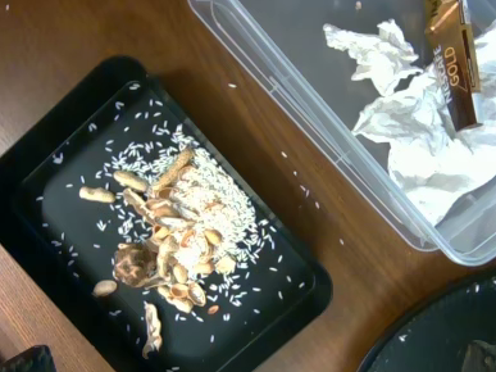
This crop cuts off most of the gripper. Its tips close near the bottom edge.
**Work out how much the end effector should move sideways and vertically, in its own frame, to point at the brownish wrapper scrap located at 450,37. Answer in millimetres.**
Move 151mm right and 57mm up.

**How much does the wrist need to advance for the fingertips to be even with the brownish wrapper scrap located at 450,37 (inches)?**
11.5in.

